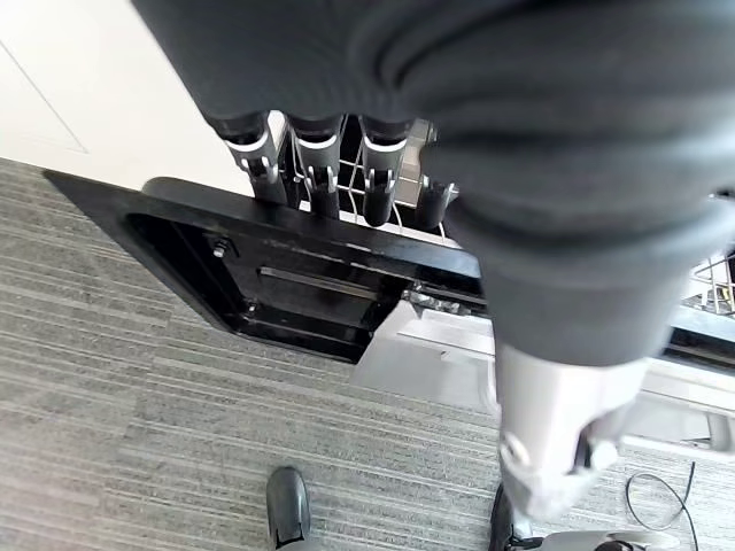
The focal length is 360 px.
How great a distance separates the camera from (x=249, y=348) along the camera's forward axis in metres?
0.684

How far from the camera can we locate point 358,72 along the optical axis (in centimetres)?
6.0

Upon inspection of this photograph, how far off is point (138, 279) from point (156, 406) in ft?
0.830

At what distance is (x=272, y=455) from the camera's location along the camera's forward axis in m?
0.629

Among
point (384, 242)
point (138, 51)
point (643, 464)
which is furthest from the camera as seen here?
point (643, 464)

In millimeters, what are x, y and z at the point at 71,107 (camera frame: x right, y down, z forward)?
(-480, -303, 563)

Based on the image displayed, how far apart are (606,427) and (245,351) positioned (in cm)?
66.8

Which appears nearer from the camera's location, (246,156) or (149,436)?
(246,156)

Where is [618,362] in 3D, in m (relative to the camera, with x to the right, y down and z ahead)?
(0.050, 0.013, 0.071)

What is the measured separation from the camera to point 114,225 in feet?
0.551

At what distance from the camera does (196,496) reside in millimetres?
595

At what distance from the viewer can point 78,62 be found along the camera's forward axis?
1.555 feet

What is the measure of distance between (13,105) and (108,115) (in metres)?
0.184

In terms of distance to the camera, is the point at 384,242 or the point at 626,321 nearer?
the point at 626,321

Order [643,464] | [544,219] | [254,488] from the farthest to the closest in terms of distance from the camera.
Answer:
[643,464], [254,488], [544,219]

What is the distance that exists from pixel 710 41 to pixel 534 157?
2.0cm

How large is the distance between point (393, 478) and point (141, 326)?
54.8 centimetres

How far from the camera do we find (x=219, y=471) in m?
0.611

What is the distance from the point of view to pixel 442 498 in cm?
63.9

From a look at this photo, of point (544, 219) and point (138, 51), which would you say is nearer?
point (544, 219)

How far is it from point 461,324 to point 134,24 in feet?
1.682

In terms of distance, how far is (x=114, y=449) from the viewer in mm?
602

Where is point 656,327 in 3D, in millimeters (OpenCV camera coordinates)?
(53, 6, 66)
